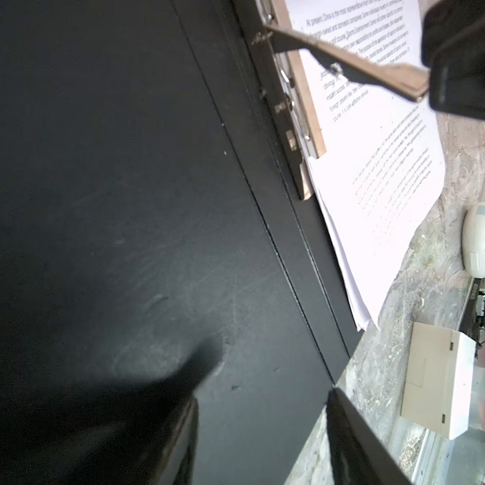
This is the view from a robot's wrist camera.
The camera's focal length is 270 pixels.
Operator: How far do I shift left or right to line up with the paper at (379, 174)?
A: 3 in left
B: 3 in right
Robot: B
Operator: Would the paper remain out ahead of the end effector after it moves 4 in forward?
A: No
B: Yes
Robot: B
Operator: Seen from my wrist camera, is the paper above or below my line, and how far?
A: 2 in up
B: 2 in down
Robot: A
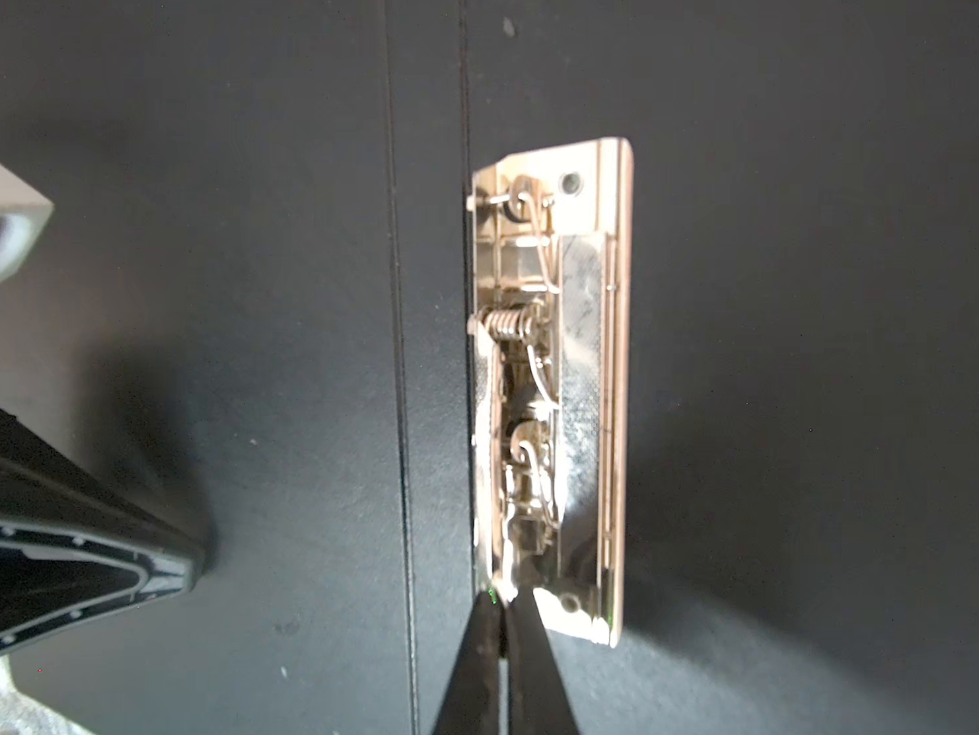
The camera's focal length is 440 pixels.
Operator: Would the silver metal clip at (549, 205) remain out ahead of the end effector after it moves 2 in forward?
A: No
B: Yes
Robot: A
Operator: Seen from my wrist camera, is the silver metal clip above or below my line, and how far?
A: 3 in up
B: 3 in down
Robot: A
